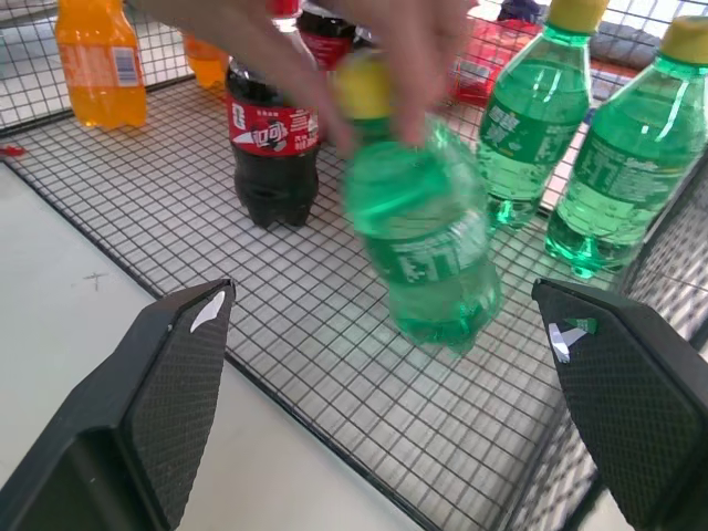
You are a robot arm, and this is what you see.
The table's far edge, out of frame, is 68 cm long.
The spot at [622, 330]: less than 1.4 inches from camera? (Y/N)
N

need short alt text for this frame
Hand gripping a green soda bottle in a wire basket

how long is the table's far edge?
68 cm

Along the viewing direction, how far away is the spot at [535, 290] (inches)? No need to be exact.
~4 inches

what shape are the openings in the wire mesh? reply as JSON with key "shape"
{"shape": "square"}

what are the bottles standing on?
a black wire mesh surface

